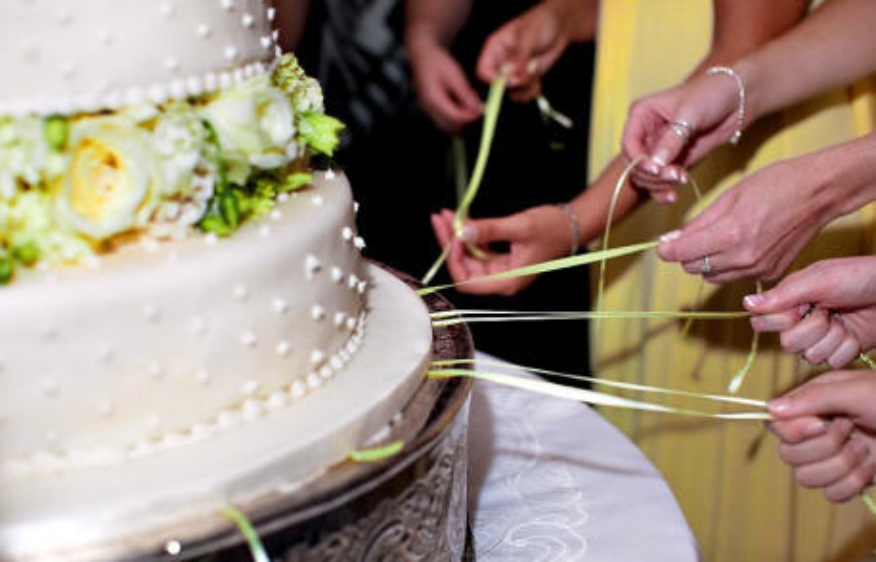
How far into the scene is the silver bracelet located at 741,98, counting from the camera?
Answer: 1299 mm
How far is it from the yellow rose located at 106,176 over to the silver bracelet located at 741,98?
Answer: 635 mm
Looking at this picture, how long is the yellow rose located at 106,176?
Answer: 72 mm
How far away from the viewer does the yellow rose located at 106,176 sit?
Answer: 880 mm
